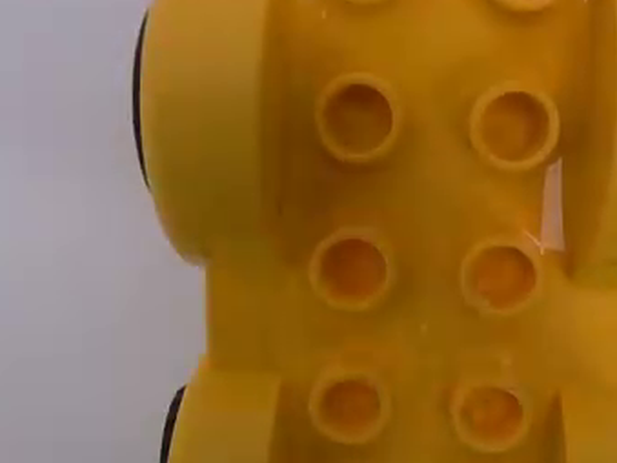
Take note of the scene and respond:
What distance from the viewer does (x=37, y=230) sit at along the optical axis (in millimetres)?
188

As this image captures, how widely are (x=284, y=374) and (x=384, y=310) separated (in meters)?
0.014

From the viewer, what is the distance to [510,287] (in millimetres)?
78

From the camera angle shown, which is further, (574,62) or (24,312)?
(24,312)

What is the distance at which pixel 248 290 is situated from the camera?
0.276 feet

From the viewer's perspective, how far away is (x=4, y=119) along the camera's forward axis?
7.25 inches

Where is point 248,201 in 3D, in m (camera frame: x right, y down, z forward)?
(-0.006, -0.003, 0.074)

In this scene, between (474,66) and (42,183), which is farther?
(42,183)

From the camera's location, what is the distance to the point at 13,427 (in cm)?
20.1

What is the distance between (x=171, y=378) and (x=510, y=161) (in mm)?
136

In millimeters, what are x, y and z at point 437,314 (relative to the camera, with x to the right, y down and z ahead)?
(15, 10, 81)

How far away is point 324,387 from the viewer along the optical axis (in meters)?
0.081

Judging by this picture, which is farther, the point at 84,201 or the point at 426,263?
the point at 84,201

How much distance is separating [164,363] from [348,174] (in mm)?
123

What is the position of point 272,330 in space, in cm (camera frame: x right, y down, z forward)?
(-0.4, 1.2, 8.5)

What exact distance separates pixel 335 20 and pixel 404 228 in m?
0.024

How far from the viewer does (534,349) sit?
0.261ft

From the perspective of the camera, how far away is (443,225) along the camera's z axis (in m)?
0.079

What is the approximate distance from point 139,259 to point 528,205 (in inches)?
4.98

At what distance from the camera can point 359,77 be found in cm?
7.4
